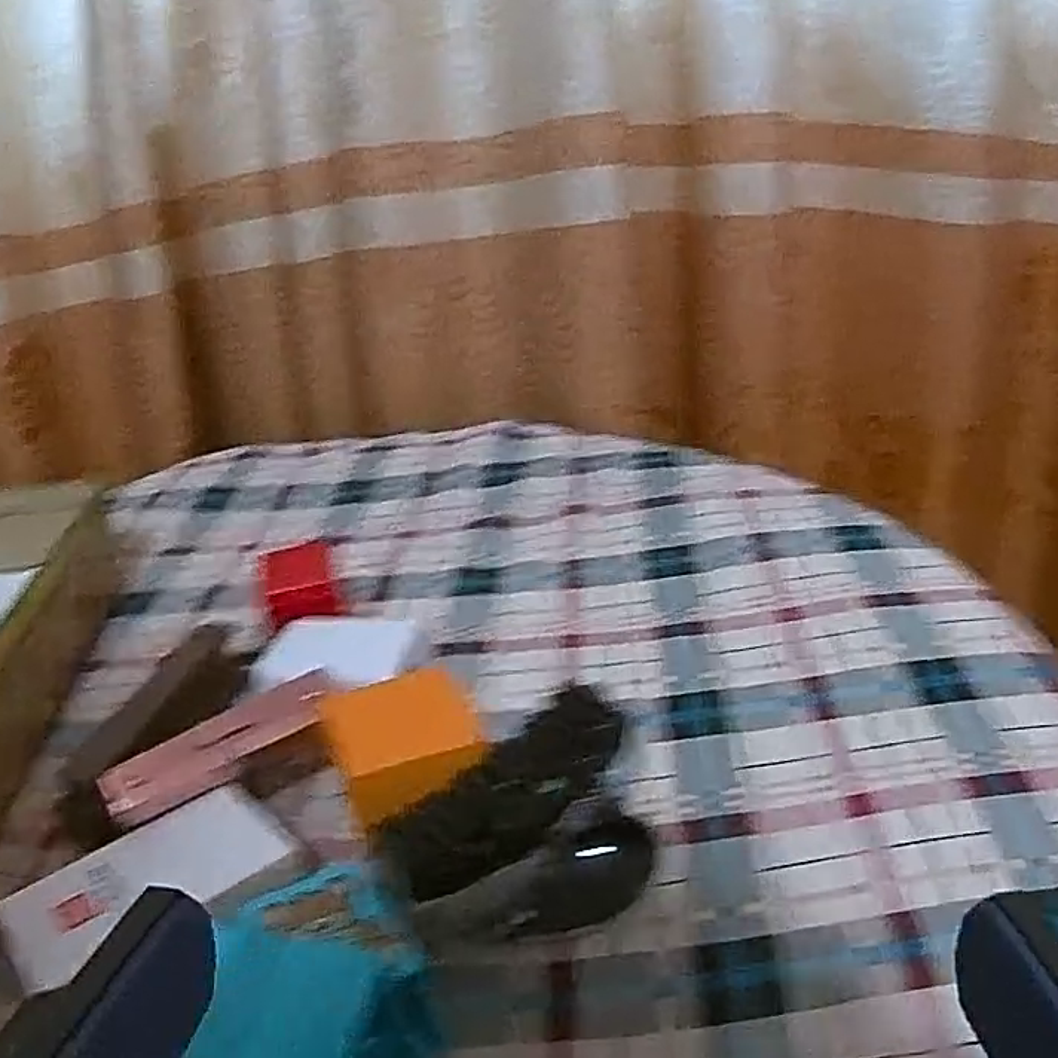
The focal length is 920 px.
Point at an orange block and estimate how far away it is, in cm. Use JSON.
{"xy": [401, 740], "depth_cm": 22.9}
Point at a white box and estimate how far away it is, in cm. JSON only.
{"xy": [211, 847], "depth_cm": 21.4}
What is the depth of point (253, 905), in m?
0.190
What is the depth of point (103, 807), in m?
0.242
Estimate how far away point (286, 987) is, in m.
0.132
